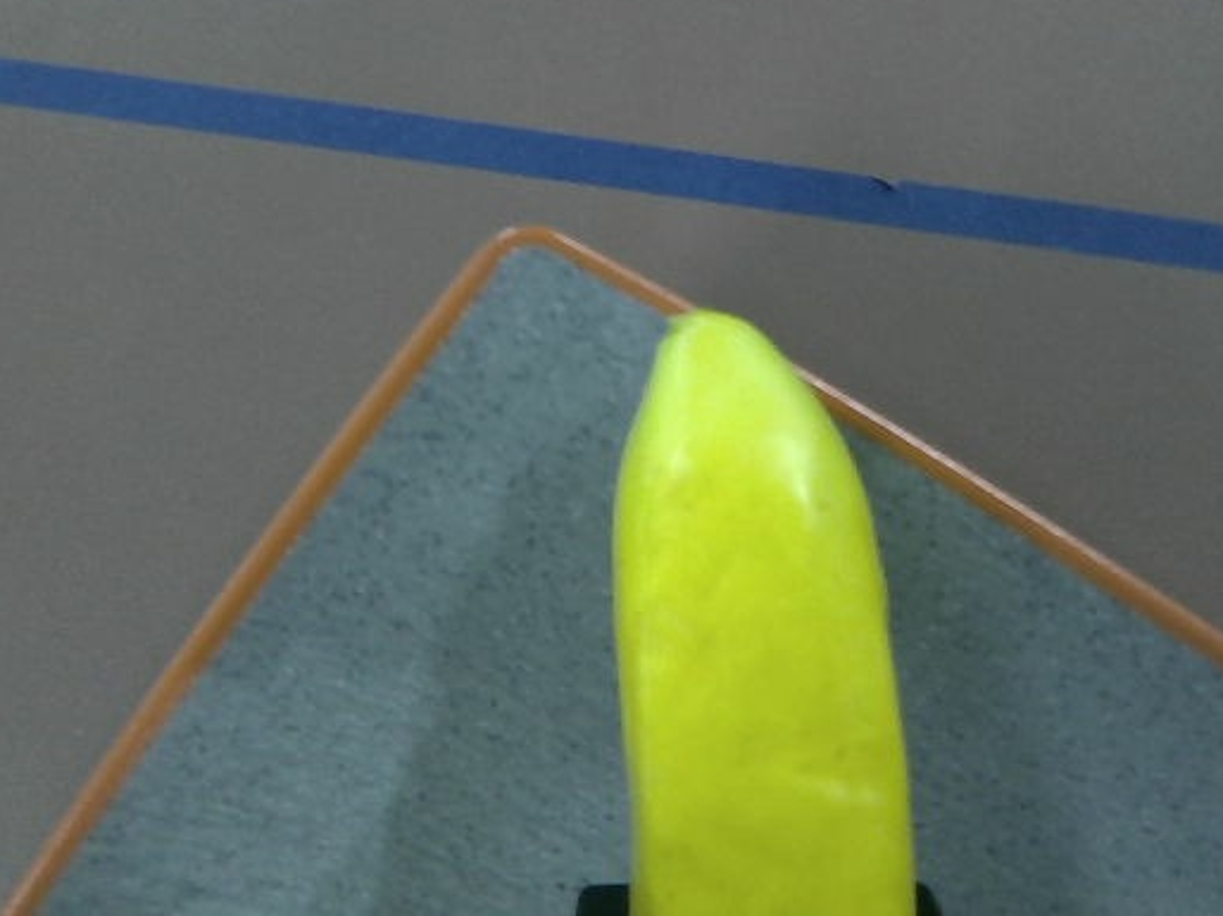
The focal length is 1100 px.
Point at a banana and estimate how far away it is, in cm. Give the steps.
Position in the image: (760, 707)
Edges: (618, 623), (886, 609)
Apparent size = √((886 − 618)² + (623 − 609)²) = 268 px
Physical size ≈ 3.2 cm
Distance from the camera = focal length × physical size / apparent size = 1100 × 3.2 / 268 = 13.1 cm
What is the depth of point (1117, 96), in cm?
23.1
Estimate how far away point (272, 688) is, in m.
0.17
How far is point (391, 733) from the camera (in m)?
0.17
